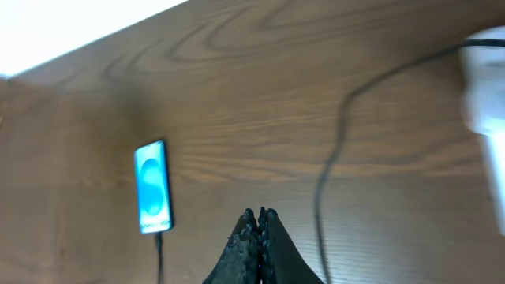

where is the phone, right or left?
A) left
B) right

A)

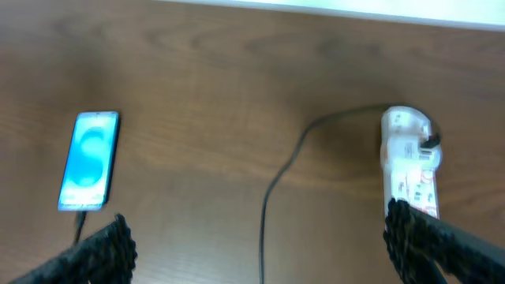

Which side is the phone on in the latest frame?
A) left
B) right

A)

